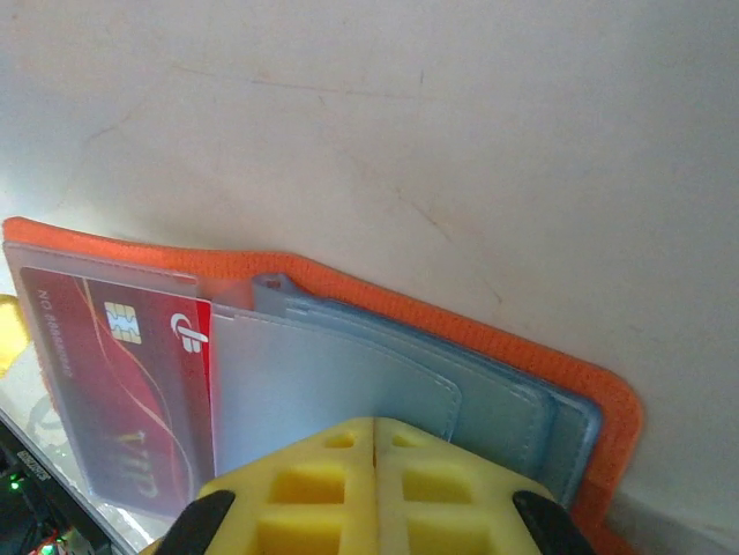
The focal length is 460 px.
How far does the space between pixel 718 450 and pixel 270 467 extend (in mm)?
65

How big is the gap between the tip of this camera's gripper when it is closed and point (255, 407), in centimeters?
3.0

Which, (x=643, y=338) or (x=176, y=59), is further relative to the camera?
(x=176, y=59)

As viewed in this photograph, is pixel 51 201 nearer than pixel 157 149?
No

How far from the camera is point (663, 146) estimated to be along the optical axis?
5.4 centimetres

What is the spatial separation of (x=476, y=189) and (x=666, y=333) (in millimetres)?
33

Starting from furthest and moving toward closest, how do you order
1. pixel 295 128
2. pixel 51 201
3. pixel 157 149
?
pixel 51 201 → pixel 157 149 → pixel 295 128

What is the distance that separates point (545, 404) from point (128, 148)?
4.77 inches

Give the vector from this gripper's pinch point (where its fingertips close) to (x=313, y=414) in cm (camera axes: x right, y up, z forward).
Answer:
(-1.3, 0.4, 0.6)

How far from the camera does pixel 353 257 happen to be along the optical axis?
8.9 cm

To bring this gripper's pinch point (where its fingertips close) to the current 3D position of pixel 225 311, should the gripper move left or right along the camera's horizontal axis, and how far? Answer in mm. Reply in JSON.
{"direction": "left", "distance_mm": 32}

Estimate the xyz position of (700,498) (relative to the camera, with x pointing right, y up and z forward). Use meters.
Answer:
(0.049, -0.033, 0.066)

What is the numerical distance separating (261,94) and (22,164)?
0.453ft

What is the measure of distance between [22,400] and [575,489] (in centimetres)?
36.9

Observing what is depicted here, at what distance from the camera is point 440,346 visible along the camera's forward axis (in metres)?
0.082

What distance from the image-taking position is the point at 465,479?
0.231 ft

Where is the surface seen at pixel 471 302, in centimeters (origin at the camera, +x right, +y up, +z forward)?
(1.8, -0.4, 7.8)

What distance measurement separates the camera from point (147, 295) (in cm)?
10.3

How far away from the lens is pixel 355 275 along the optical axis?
9.1cm

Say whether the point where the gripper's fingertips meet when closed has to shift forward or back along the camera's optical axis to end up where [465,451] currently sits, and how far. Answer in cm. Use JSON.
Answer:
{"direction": "back", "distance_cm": 1.8}

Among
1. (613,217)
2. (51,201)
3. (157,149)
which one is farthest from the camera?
(51,201)

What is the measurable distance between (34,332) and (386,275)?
0.099 meters

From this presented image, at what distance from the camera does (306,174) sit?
89 millimetres

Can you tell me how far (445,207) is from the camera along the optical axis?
0.074 m

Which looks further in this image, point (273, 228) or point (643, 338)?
point (273, 228)

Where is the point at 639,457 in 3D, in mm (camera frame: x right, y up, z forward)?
(42, -28, 69)

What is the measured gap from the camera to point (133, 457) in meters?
0.132
